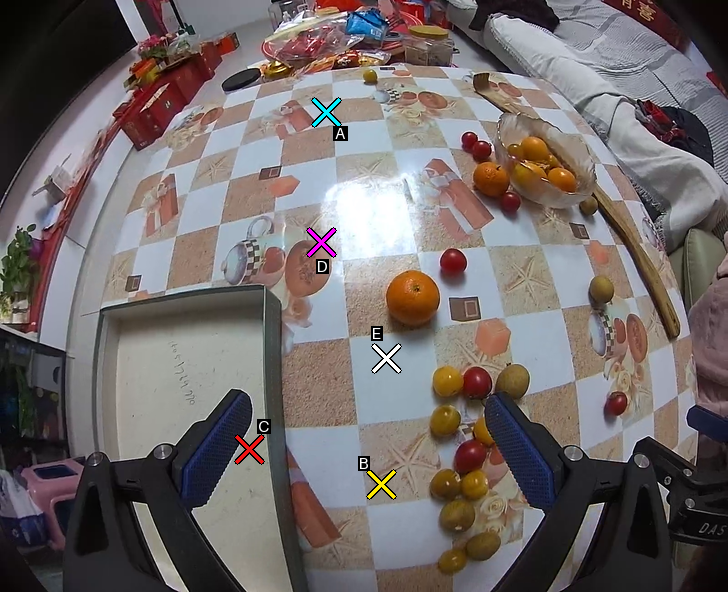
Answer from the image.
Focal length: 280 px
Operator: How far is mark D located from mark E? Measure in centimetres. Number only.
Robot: 11.6
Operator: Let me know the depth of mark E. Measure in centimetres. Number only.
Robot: 20.8
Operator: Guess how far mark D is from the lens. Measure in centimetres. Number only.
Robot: 24.1
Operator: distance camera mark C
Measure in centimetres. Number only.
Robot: 18.8
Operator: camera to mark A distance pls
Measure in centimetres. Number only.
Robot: 30.4
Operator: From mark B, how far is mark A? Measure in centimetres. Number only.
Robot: 41.7
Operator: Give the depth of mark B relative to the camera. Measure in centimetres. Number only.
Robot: 18.0
